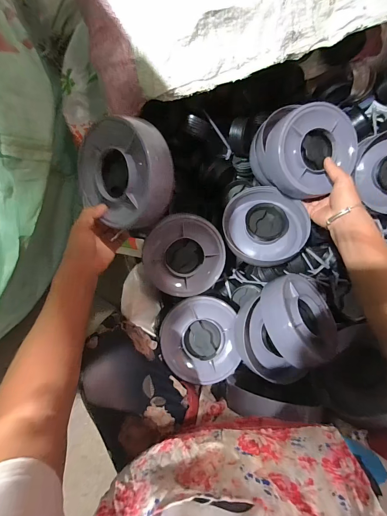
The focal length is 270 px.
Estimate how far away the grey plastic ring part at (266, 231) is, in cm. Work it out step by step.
Opposite edges: (222, 226), (310, 226)
Physical size ~ 17.1 cm
Size in pixels = 310 - 222 = 88 px
Distance from the camera = focal length * physical size / size in pixels = 270 * 17.1 / 88 = 52.5 cm
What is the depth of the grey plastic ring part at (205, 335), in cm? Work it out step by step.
Opposite edges: (200, 295), (200, 385)
Physical size ~ 16.1 cm
Size in pixels = 385 - 295 = 90 px
Distance from the camera = focal length * physical size / size in pixels = 270 * 16.1 / 90 = 48.3 cm
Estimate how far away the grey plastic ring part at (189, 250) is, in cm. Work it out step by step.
Opposite edges: (141, 256), (226, 256)
Physical size ~ 16.2 cm
Size in pixels = 226 - 141 = 85 px
Distance from the camera = focal length * physical size / size in pixels = 270 * 16.2 / 85 = 51.5 cm
